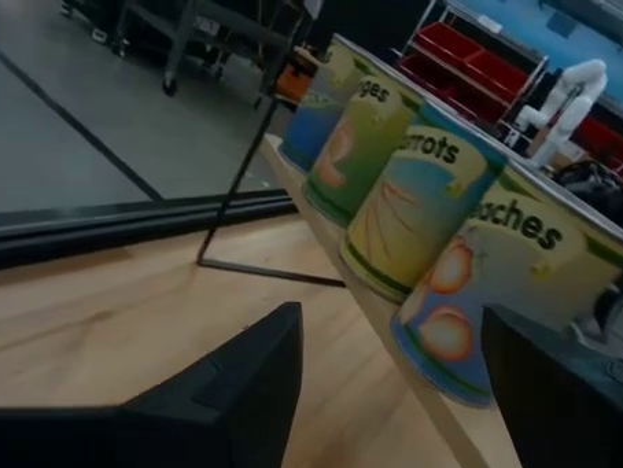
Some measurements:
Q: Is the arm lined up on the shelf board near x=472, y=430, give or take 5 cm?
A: No
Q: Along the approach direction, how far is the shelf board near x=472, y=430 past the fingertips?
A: About 6 cm
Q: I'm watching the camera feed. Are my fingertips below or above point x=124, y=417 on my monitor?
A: Above
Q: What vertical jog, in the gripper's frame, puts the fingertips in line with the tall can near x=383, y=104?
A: 5 cm up
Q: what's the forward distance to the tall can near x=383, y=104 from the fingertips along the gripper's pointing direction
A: About 19 cm
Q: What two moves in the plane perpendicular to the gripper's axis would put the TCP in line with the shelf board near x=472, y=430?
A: 4 cm right, 8 cm down
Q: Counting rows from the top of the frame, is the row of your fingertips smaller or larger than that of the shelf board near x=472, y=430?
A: Smaller
